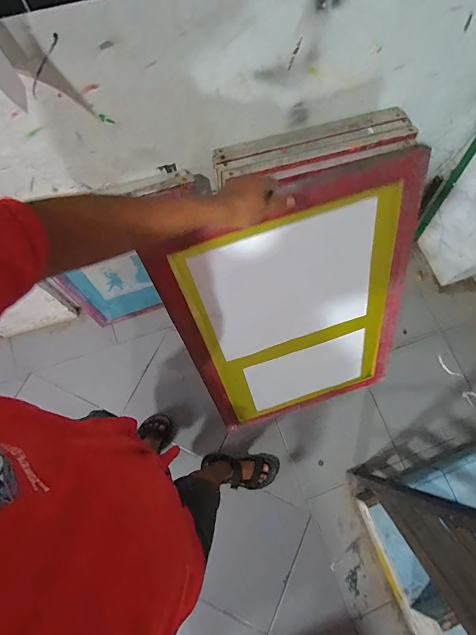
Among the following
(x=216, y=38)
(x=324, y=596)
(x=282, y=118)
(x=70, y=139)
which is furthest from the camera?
(x=324, y=596)

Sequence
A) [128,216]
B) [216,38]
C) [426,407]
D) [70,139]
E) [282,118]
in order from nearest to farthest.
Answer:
[128,216] → [216,38] → [70,139] → [282,118] → [426,407]

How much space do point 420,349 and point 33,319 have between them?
1.528 metres

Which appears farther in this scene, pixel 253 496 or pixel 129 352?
pixel 129 352

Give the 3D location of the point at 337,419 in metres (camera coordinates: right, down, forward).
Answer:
(0.376, 0.387, 1.354)

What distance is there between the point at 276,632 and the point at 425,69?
169.5 cm

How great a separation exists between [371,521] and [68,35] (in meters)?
1.518

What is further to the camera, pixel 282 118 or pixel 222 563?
pixel 222 563

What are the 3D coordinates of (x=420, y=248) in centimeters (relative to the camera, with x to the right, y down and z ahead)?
(80.2, -30.4, 156.4)

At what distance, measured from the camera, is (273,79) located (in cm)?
75.0

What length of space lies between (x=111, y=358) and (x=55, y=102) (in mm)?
970

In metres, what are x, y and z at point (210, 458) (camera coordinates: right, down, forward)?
(-0.101, 0.514, 1.304)

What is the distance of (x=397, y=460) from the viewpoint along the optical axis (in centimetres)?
133.4

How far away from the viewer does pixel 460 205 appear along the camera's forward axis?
4.330 feet

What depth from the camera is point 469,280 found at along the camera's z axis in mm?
1564

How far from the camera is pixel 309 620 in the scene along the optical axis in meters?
1.192

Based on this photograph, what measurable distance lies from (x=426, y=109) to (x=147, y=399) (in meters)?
1.306

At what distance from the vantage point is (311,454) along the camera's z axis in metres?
1.334

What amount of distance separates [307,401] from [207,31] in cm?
84.9

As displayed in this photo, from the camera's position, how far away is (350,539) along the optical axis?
1264 millimetres

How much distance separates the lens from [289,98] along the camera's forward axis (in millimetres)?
809

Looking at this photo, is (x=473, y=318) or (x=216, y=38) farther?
(x=473, y=318)

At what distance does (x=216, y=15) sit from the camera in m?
0.595
